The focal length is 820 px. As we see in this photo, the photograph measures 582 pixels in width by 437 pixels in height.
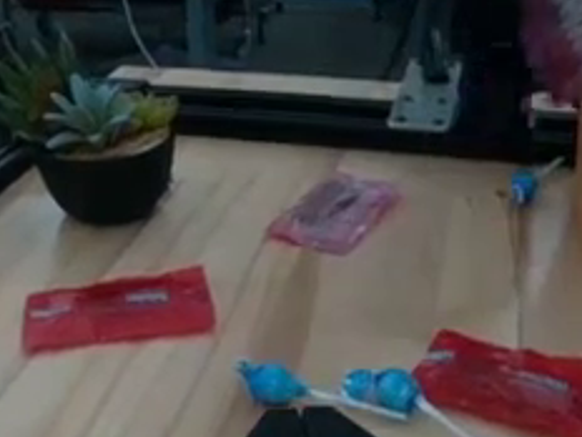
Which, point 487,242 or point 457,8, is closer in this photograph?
point 487,242

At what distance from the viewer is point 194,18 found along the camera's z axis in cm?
292.4

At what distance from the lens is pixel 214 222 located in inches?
22.91

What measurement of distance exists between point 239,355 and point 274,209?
0.178 metres

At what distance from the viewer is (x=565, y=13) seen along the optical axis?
359 millimetres

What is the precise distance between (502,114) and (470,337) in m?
0.272

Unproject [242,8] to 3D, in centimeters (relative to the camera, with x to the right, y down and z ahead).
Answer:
(-21.0, -84.8, 341.8)

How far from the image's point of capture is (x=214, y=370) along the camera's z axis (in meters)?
0.427

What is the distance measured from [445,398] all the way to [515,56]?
347 millimetres

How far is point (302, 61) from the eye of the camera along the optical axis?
3510 mm

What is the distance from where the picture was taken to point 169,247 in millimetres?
547

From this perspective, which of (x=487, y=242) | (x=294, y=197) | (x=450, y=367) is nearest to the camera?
(x=450, y=367)

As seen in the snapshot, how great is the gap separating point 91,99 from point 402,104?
29.3 cm

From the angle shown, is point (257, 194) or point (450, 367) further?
point (257, 194)

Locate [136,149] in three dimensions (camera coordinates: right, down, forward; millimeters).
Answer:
(-104, -46, 544)

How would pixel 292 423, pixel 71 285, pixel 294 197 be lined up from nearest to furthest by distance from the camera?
1. pixel 292 423
2. pixel 71 285
3. pixel 294 197

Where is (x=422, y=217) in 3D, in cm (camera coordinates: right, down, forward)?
(9.2, 0.0, 59.2)

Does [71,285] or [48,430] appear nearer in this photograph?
[48,430]

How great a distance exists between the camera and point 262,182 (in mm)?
644

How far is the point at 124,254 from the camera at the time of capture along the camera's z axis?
539 mm

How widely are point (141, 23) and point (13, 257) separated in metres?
2.898

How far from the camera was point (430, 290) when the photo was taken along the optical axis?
50.4 cm

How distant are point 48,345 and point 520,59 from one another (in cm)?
42.9
